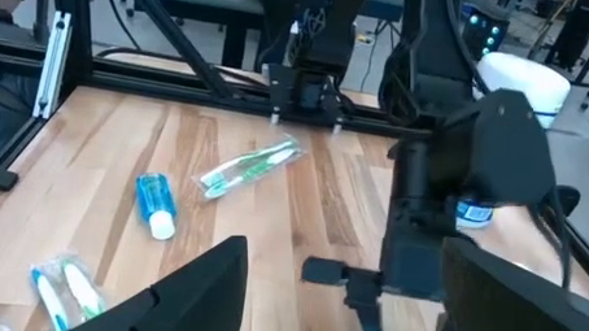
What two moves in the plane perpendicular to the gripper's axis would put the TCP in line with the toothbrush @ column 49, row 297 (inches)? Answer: Left 9 inches / down 6 inches.
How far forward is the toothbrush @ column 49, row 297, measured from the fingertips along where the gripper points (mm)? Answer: 195 millimetres.
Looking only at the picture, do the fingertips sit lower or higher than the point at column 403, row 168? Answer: Lower.
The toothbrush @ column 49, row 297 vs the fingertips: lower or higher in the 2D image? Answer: Lower.
